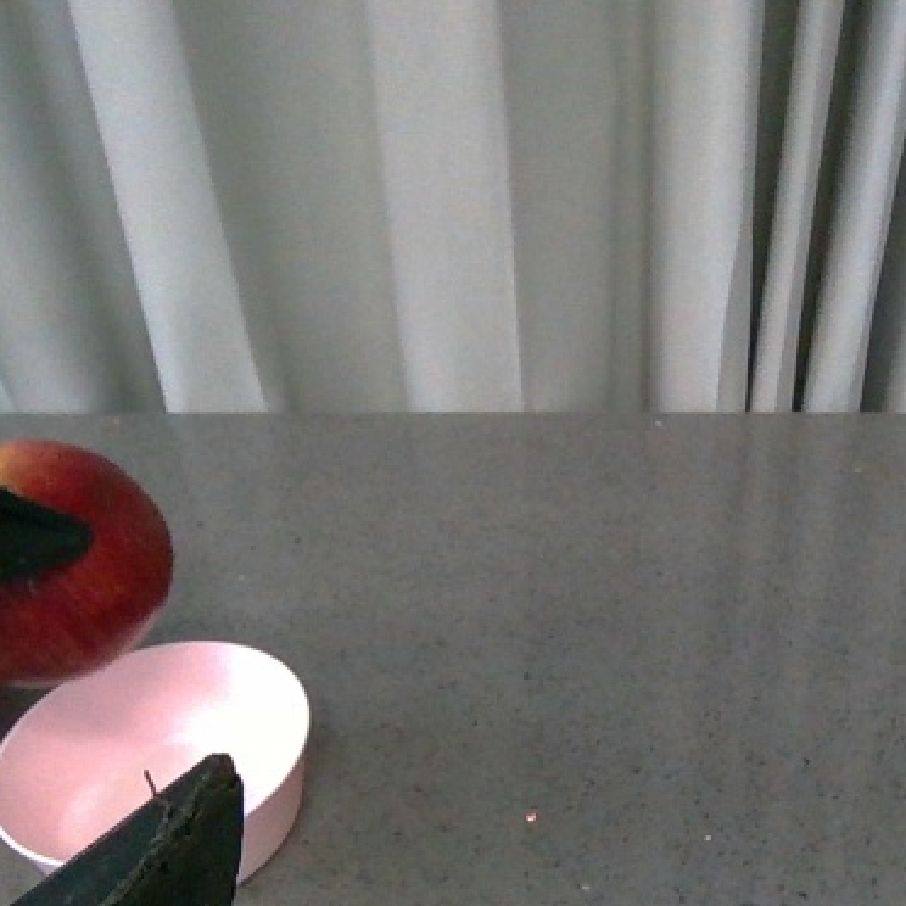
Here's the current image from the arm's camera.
> please estimate depth for the bowl at pixel (110,736)
(Unit: centimetres)
Estimated at 41.4 centimetres.
> Euclidean distance, fingertips → the apple in centimetres?
Distance is 28.6 centimetres.
> How far laterally do the gripper fingers have to travel to be aligned with the bowl at pixel (110,736) in centimetres?
Probably 20.3 centimetres to the left.
